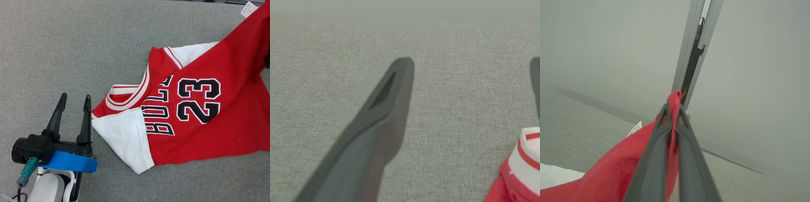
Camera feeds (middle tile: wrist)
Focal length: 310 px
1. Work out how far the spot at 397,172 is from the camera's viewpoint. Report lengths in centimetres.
Approximately 21.0 cm.
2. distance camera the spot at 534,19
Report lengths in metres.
The depth is 0.658 m.
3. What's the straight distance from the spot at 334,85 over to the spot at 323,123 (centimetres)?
4.6 cm
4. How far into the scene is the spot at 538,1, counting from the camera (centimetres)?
It's 62.5 cm away.
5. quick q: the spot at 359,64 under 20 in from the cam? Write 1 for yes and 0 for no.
1
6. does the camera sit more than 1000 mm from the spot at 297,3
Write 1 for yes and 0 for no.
0
